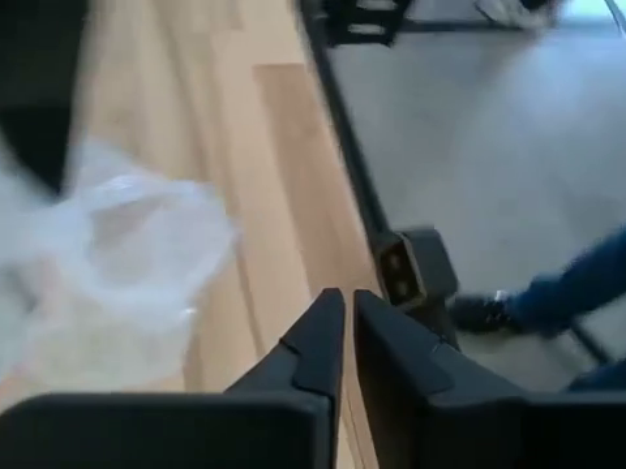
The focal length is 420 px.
Prompt: The point at [506, 143] or the point at [24, 339], which one's closer?
Response: point at [24, 339]

Prompt: The point at [504, 315] or the point at [252, 387], which one's closer?
Response: point at [252, 387]

Prompt: The point at [115, 300] or the point at [573, 56], which one's closer?
Response: point at [115, 300]

Prompt: What depth does the camera see the point at [607, 203] at, in centimetres? Number only.
Response: 147.0

